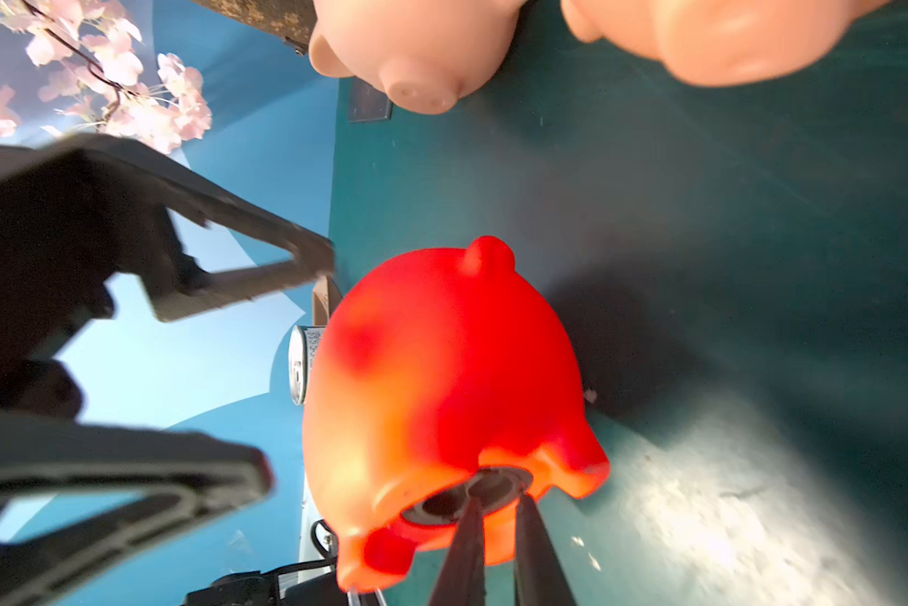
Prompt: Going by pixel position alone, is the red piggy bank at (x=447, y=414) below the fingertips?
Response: no

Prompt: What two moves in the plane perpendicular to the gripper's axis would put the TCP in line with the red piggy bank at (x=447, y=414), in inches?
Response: left: 0.4, up: 0.9

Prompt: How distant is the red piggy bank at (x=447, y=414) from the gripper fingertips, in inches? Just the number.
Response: 1.1

